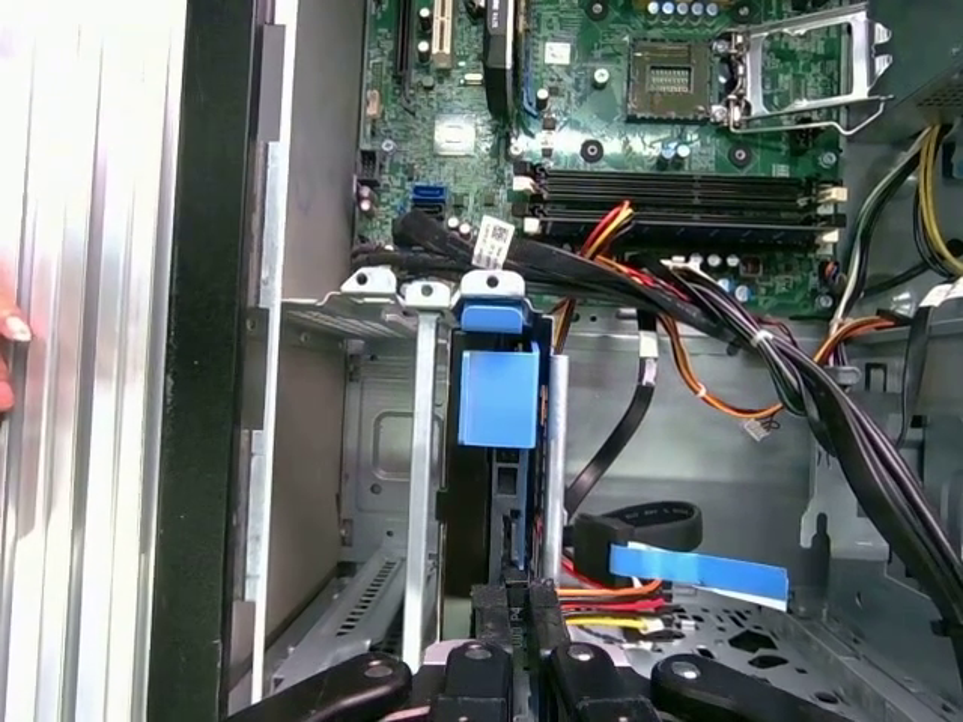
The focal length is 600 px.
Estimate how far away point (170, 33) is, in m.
0.34
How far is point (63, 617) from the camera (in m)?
0.33
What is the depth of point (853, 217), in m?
0.30
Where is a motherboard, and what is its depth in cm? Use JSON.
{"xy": [533, 113], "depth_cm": 30.2}
